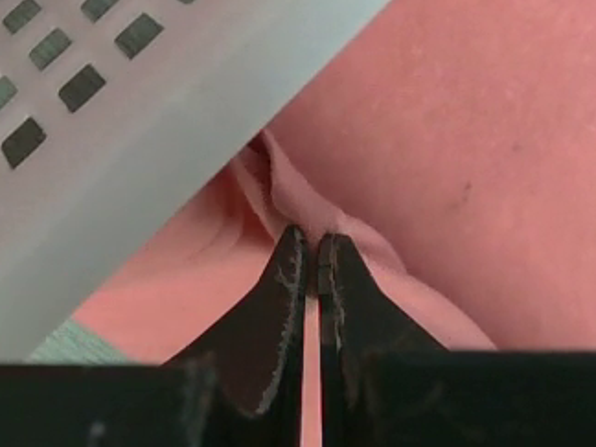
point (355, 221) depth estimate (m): 0.24
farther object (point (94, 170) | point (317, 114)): point (317, 114)
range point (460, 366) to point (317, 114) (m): 0.19
